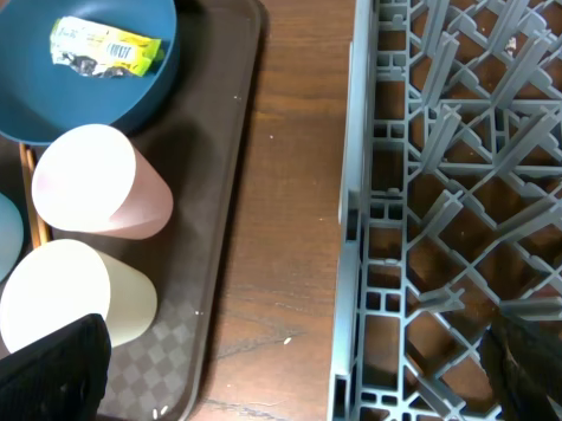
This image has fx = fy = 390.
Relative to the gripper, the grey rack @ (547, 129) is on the right.
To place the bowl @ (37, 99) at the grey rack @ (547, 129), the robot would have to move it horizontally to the right in the image.
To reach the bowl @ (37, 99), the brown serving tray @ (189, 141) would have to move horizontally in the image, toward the left.
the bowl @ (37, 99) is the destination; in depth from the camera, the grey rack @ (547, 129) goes farther
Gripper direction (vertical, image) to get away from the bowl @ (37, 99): down.
